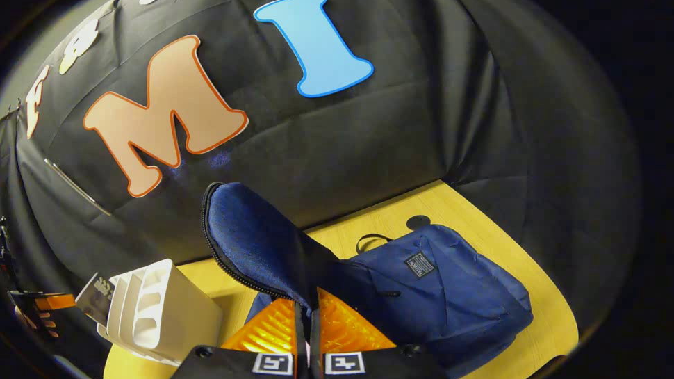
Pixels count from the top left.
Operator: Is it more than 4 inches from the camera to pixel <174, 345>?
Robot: Yes
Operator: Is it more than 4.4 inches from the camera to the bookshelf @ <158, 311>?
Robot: Yes
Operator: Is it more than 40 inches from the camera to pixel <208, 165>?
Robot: No
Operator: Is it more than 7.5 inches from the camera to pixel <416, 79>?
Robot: Yes
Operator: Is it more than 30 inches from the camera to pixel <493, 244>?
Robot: No
